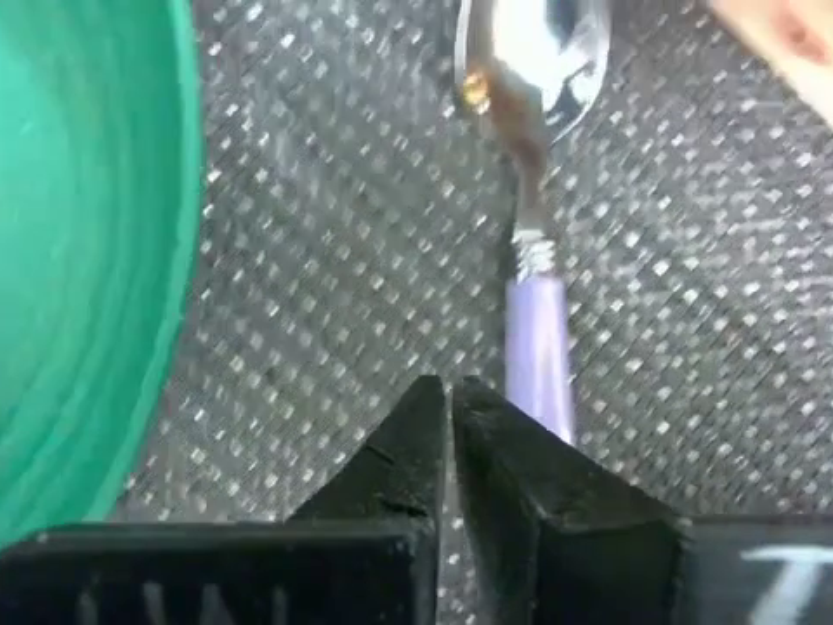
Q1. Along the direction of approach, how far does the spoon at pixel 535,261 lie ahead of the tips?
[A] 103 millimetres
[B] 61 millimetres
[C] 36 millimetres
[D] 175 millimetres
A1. C

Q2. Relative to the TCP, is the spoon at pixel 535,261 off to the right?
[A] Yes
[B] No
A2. A

